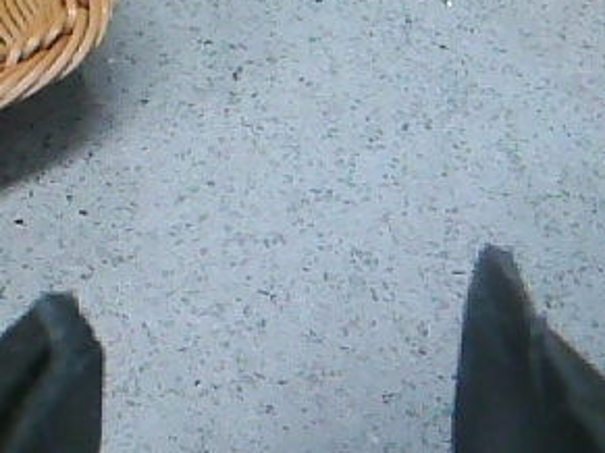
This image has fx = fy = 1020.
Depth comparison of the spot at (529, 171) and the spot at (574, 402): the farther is the spot at (529, 171).
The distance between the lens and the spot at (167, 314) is 311 millimetres.
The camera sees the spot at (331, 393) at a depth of 303 millimetres.
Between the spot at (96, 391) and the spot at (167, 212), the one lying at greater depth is the spot at (167, 212).
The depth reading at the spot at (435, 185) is 338 millimetres.
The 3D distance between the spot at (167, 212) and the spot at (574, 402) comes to 243 millimetres.
